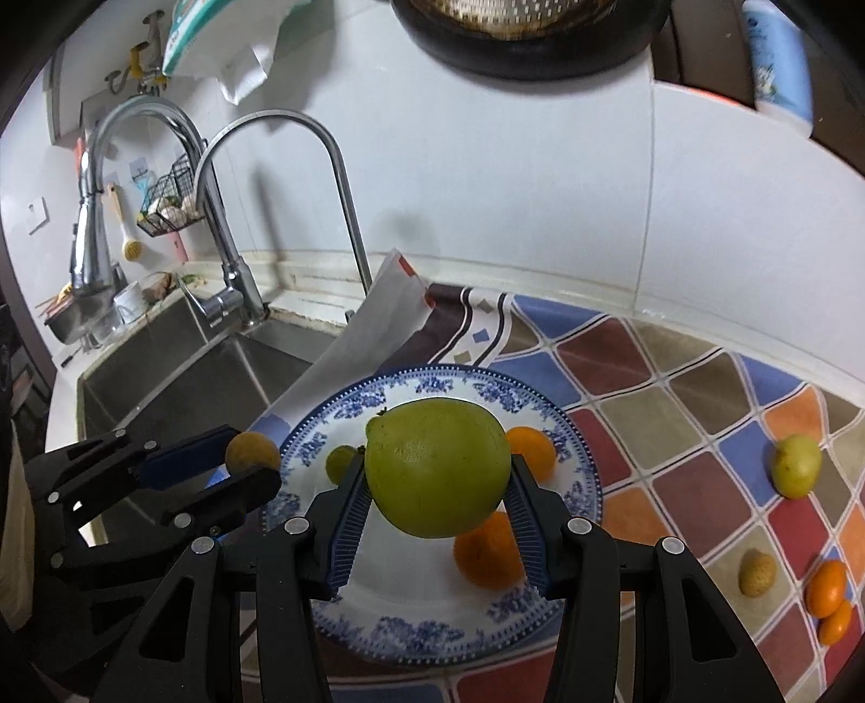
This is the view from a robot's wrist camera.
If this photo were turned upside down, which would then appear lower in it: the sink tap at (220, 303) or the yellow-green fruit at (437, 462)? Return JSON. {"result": "the sink tap"}
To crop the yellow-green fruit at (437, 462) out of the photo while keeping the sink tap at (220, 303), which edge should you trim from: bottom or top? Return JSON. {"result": "bottom"}
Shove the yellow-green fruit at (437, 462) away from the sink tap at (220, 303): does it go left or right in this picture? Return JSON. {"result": "right"}
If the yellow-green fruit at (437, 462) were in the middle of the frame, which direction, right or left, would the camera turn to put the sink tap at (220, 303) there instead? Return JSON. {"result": "left"}
